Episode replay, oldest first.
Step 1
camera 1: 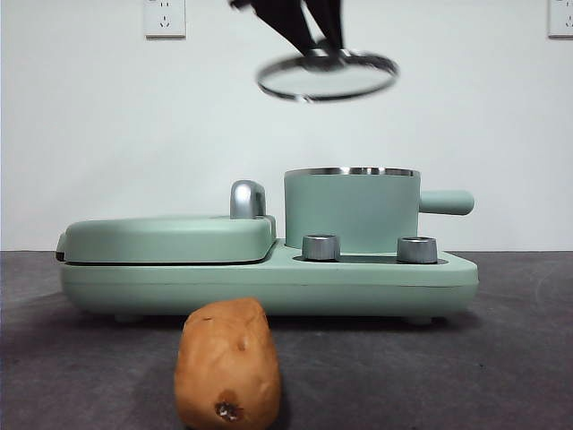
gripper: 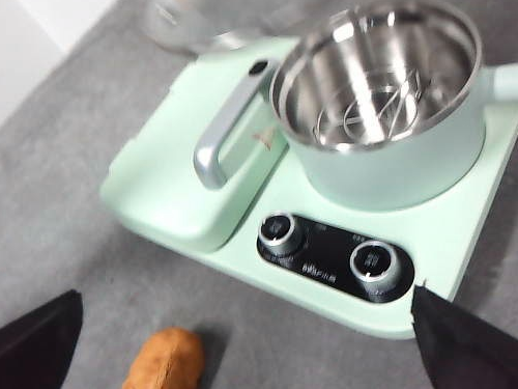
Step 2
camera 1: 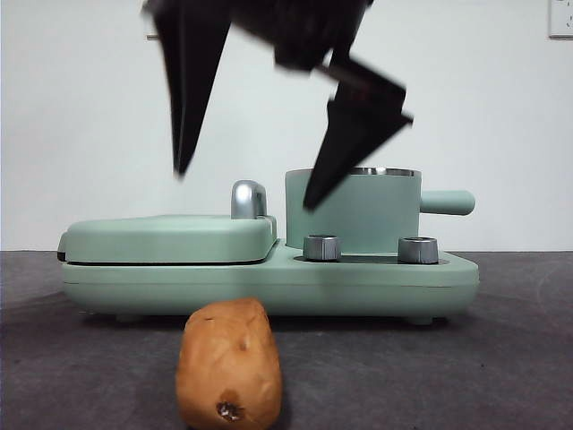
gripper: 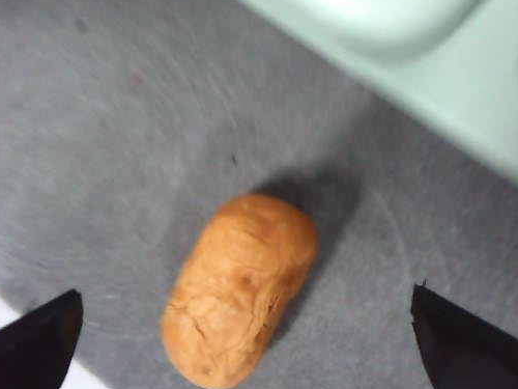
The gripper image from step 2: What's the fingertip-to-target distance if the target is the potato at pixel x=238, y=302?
2.6 in
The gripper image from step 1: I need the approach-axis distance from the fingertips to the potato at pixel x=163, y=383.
7.7 in
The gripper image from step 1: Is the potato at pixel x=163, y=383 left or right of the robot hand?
Left
